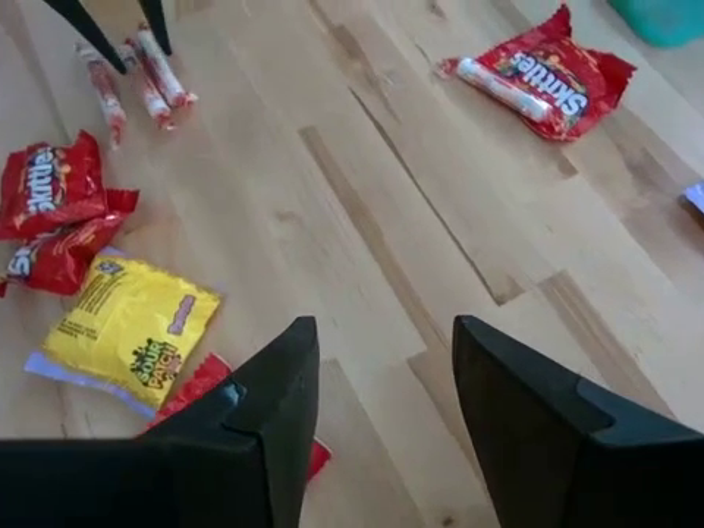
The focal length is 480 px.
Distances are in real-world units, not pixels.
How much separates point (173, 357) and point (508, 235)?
190 mm

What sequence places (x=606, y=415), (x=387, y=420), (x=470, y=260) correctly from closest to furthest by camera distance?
(x=606, y=415)
(x=387, y=420)
(x=470, y=260)

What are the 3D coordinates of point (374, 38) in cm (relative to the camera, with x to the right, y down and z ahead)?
(1.5, -15.2, 32.2)

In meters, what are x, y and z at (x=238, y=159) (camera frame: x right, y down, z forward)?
(-0.070, -0.065, 0.294)

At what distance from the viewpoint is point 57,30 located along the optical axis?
0.34m

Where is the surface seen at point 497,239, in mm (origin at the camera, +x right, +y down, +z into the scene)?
(81, -14, 266)

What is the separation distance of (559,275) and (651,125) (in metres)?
0.12

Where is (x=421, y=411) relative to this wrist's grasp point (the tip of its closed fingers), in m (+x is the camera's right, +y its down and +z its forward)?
(0.024, 0.055, 0.128)

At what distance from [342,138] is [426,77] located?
0.231ft

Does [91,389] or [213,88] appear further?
[213,88]

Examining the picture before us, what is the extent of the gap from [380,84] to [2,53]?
271 mm

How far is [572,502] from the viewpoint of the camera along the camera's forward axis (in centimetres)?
6.3

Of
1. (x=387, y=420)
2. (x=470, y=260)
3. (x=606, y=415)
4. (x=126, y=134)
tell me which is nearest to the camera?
(x=606, y=415)

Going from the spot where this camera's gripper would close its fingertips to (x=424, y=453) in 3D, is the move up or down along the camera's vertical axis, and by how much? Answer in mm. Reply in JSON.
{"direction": "down", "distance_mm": 74}

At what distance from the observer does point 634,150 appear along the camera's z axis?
0.28 metres

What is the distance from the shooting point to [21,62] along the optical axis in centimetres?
33.2

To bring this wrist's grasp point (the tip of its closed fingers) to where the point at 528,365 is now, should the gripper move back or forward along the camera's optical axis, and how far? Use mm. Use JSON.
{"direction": "back", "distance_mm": 27}

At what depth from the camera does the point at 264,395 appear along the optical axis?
69 millimetres

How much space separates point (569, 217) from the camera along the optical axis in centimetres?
26.8

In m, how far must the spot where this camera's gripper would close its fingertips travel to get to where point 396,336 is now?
0.14

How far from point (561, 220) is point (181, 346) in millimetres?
217

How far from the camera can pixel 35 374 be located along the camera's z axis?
0.25 m

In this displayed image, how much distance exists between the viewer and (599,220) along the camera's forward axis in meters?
0.27

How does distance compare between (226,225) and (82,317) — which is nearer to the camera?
(82,317)

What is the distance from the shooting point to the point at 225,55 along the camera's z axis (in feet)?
1.06

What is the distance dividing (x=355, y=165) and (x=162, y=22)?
0.484 ft

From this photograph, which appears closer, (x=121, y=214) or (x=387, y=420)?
(x=387, y=420)
